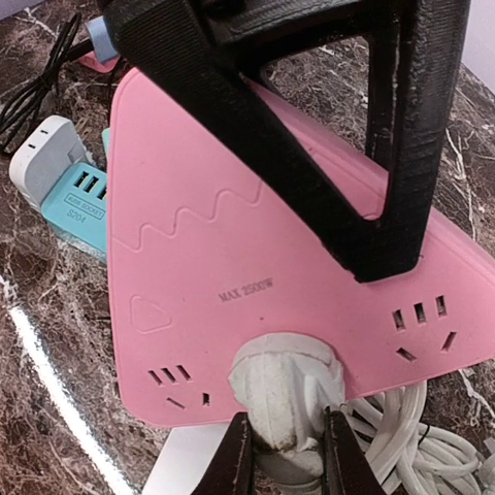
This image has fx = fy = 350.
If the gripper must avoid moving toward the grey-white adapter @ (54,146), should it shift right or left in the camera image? right
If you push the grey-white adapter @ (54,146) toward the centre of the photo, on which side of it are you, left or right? left
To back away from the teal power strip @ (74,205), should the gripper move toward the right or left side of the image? right
